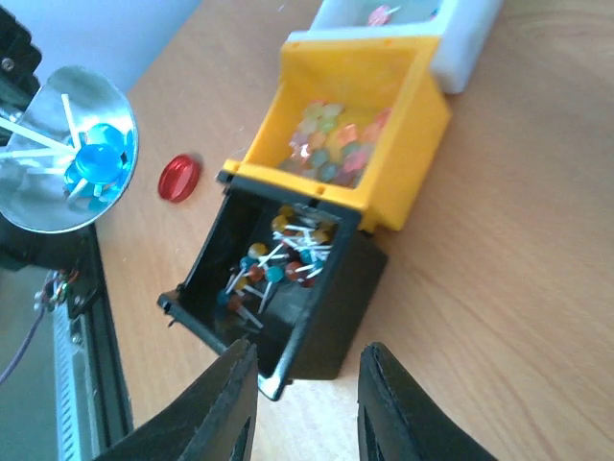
- if the hand moves 500 mm straight ahead, does it still fall short of the round blue candy at (273,274)
- No
- From the tips of the fingers, how far forward along the approach axis is the pale translucent white bin at (461,21)?
- About 220 mm
- Please report the left/right offset of the pale translucent white bin at (461,21) from the gripper.
- Right: 100 mm
- Lateral offset direction of the round blue candy at (273,274) relative to the TCP: left or right?
- Left
